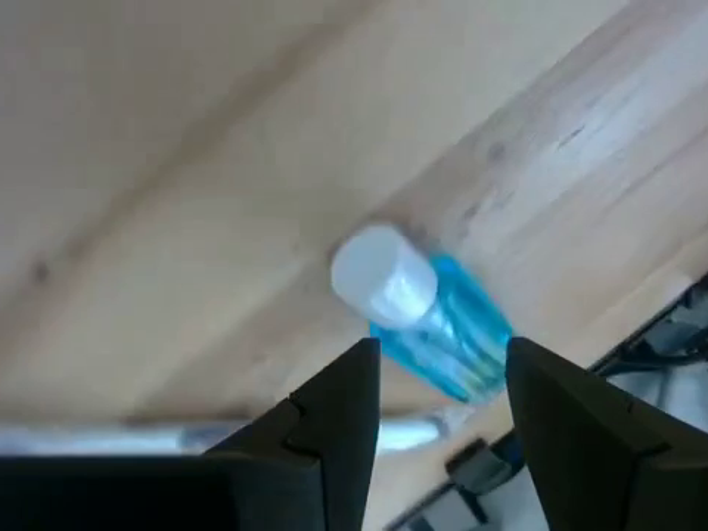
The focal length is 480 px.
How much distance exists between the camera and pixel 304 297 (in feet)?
0.44

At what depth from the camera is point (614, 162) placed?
158 mm

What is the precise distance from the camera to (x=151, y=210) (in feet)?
0.34

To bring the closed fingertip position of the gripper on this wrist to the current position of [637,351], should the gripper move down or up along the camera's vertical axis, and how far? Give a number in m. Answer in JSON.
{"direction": "down", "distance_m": 0.028}

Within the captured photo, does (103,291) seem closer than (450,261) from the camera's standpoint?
Yes

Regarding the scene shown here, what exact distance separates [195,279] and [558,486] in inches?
3.50

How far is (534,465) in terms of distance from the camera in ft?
0.28

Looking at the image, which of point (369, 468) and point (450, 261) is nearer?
point (369, 468)

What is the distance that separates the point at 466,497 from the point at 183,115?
25.1cm

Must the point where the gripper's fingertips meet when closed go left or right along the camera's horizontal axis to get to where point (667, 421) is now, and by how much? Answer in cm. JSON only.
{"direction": "right", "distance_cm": 2.4}

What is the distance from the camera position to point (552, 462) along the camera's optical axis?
0.259 feet

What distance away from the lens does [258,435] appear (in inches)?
2.53

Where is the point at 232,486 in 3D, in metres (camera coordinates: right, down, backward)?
(-0.009, 0.016, -0.036)

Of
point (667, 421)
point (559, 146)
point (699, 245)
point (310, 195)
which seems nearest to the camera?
point (667, 421)

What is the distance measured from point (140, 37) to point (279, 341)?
0.09 metres

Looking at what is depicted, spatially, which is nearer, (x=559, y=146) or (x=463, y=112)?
(x=463, y=112)

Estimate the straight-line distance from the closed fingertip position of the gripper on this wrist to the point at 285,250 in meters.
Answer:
0.05

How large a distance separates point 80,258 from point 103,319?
1.7 cm

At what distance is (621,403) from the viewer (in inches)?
2.71

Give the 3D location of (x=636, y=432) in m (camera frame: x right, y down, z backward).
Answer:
(0.037, 0.022, -0.060)

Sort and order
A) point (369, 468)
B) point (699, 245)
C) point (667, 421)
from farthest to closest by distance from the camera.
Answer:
point (699, 245)
point (369, 468)
point (667, 421)

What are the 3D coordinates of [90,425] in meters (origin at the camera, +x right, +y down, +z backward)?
(-0.069, 0.042, -0.131)

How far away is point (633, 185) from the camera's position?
0.561ft

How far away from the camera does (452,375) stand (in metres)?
0.16

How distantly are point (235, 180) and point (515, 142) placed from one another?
0.08m

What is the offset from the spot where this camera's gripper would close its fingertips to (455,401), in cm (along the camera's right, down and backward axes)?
(2.5, 4.0, -10.0)

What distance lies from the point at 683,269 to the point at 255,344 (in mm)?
219
